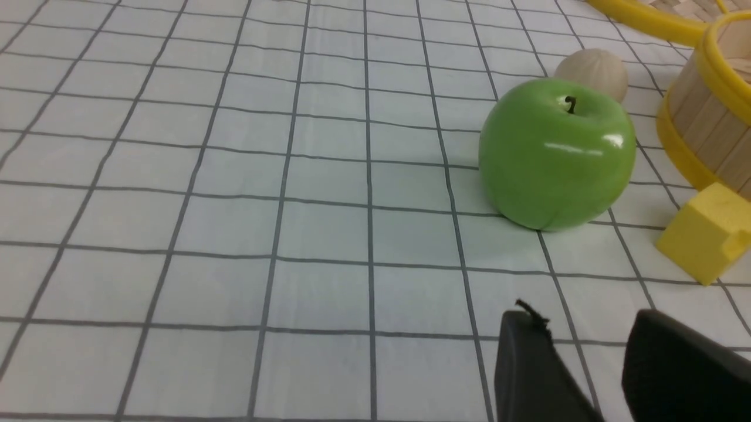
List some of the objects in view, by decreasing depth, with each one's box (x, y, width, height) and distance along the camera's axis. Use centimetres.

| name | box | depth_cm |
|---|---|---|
| wooden bowl | [657, 12, 94, 188] | 33.7 |
| yellow cube | [656, 183, 95, 102] | 27.0 |
| green apple | [479, 78, 157, 152] | 25.3 |

